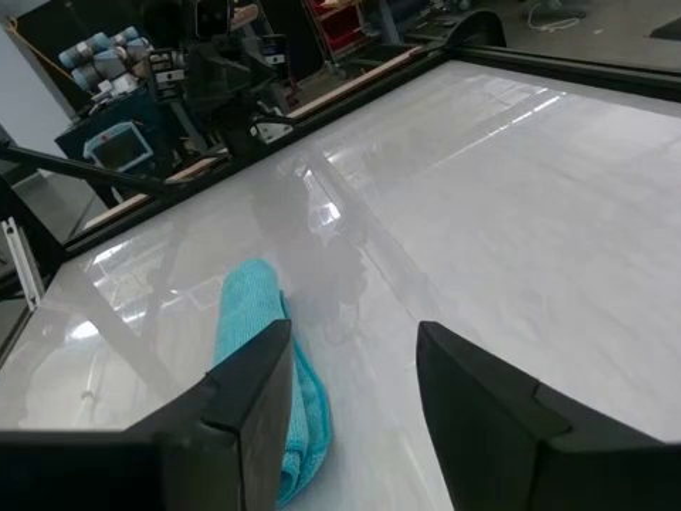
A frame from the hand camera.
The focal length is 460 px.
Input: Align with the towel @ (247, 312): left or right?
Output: left
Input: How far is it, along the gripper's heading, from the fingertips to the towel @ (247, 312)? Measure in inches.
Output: ~8.1 inches
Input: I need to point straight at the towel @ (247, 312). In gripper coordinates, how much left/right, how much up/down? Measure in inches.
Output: 2.3 inches to the left and 3.9 inches down
